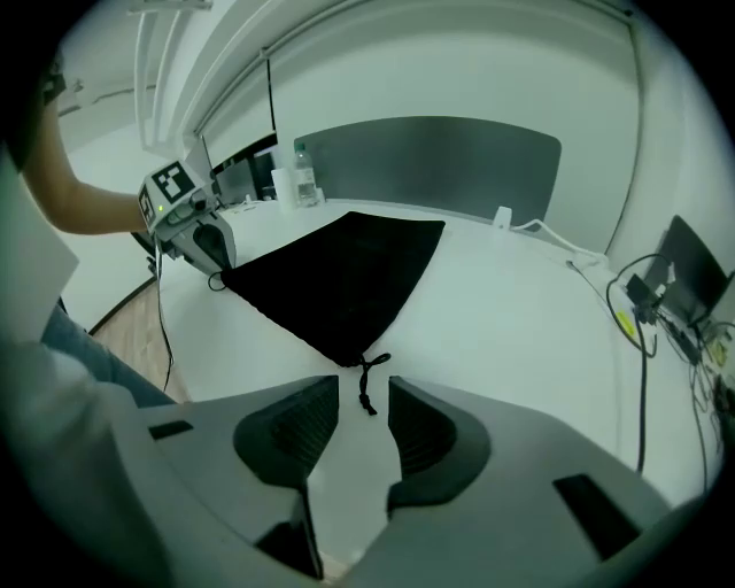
- the spot at (487, 261) range from camera: 247 mm
- the spot at (463, 440) range from camera: 41 mm
- the bag at (339, 277) range from camera: 218 mm
- the spot at (512, 230) range from camera: 353 mm
- the spot at (222, 342) range from camera: 149 mm
